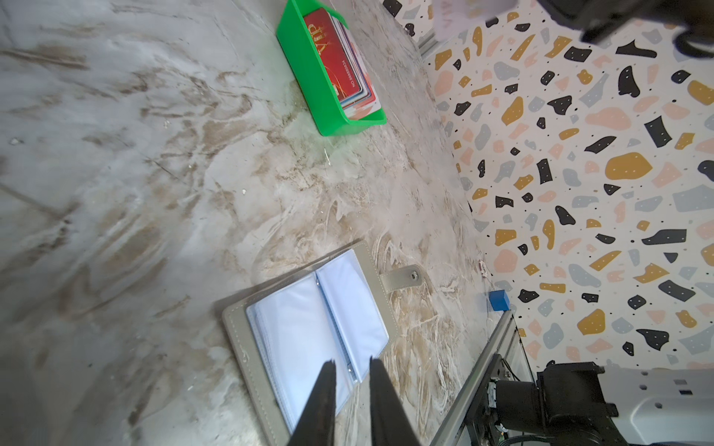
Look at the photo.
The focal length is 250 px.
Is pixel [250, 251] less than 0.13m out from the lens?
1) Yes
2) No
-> 2) No
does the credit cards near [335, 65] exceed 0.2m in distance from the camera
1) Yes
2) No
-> 1) Yes
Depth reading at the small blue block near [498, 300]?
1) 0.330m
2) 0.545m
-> 2) 0.545m
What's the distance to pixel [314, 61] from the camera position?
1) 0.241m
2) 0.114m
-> 1) 0.241m
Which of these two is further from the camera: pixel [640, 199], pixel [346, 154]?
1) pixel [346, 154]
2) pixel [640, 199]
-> 2) pixel [640, 199]
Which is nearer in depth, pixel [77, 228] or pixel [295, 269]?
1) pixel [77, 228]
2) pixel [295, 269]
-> 1) pixel [77, 228]
